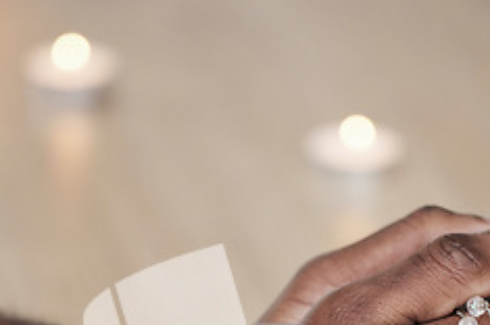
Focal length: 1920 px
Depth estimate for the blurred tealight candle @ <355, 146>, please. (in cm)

I'd estimate 80.6 centimetres.

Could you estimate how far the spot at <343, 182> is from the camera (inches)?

Depth: 31.9 inches.

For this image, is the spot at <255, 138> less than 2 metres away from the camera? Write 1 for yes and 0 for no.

1

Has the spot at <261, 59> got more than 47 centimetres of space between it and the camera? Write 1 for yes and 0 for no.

1

